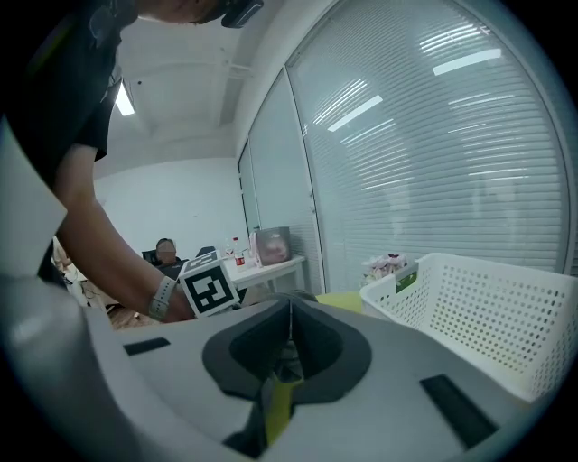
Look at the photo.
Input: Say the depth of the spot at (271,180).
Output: 127.6 cm.
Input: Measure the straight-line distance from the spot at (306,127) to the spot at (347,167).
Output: 41.7 cm.
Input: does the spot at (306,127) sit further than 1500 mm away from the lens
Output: No.
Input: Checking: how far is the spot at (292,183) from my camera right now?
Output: 98.7 cm.
